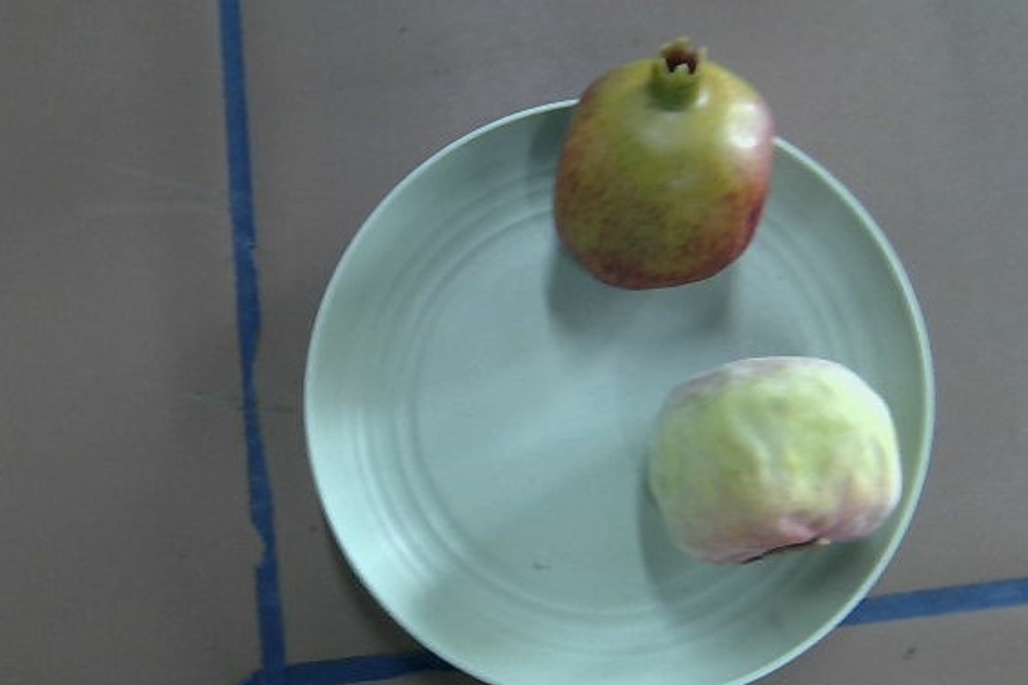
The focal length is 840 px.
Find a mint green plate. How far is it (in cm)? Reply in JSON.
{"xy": [485, 382], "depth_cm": 33.3}
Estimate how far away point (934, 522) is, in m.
0.32
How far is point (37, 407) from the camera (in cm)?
35.6
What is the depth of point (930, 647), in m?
0.32
